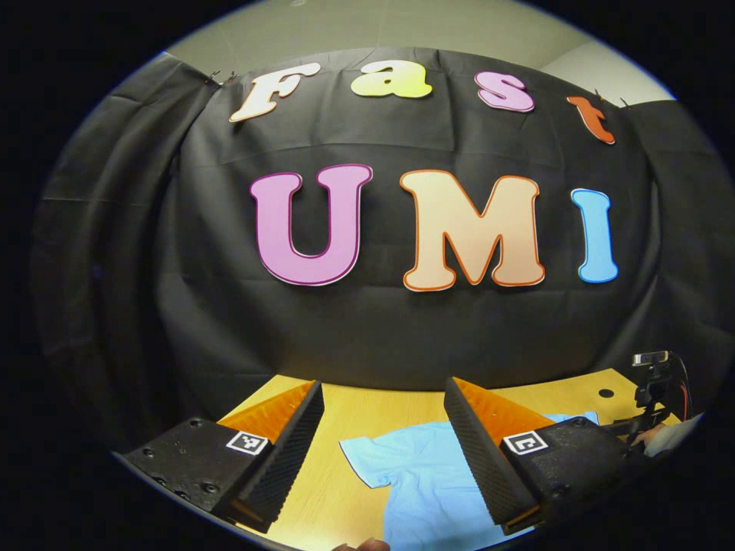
Q1. What is the distance between the camera and the point at x=442, y=99?
A1. 48.5cm

Q2. What depth does the camera see the point at x=263, y=215 at?
A2. 56.1cm

Q3. I'd like the distance from the camera to the point at x=334, y=228.
A3. 52.7cm

Q4. What's the camera's distance to the point at x=568, y=288?
A4. 44.3cm

Q5. Give the depth of the point at x=396, y=402 relative to the camera.
A5. 50.7cm

